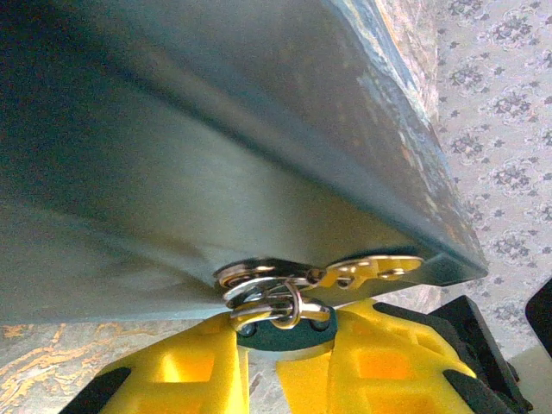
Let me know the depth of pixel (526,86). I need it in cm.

50.1 cm

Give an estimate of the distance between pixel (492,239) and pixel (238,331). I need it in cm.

57.8 cm

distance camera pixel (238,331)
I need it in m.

0.081 m

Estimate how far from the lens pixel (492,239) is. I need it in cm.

53.5 cm

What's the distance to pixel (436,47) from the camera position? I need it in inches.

20.8 in

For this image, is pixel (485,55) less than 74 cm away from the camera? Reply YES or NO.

YES

